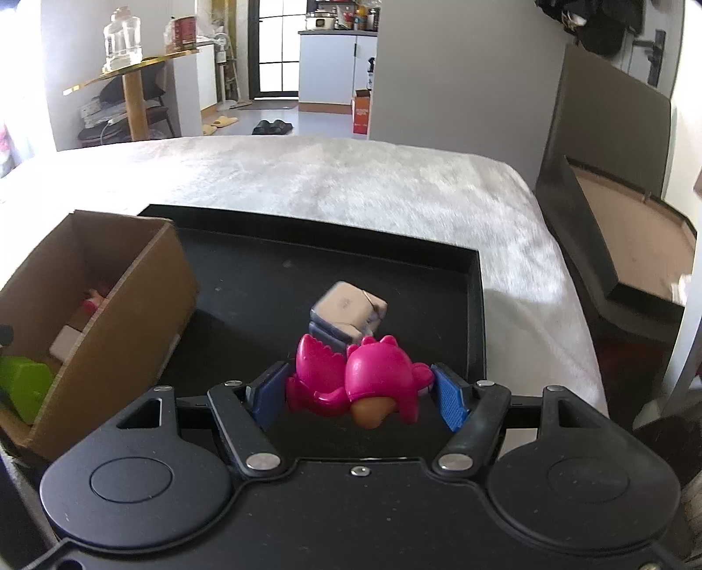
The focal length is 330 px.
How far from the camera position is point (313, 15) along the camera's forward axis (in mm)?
1834

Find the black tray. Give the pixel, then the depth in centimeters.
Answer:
(476, 307), 25.4 centimeters

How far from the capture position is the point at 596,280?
1.147ft

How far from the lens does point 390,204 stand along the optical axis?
42.8 centimetres

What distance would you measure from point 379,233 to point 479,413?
0.795 ft

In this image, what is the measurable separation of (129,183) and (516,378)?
0.66 metres

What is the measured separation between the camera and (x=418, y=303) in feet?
0.92

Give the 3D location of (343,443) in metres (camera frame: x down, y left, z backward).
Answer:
(0.098, 0.011, -0.192)

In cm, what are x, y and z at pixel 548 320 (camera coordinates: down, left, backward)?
(2.9, -17.6, -27.1)

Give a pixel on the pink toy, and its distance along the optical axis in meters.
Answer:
[356,382], 0.112 meters

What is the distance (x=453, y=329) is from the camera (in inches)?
10.40

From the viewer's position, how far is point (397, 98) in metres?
1.26

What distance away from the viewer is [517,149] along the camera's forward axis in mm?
1300

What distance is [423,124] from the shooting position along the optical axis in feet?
4.34

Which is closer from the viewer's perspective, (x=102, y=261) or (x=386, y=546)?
(x=386, y=546)

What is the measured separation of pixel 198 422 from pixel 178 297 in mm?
164

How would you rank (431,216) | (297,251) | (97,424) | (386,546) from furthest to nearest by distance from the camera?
(431,216), (297,251), (97,424), (386,546)

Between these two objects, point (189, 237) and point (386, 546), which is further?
point (189, 237)

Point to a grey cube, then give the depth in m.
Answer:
(349, 314), 0.220 m

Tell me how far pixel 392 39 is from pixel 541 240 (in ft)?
3.99
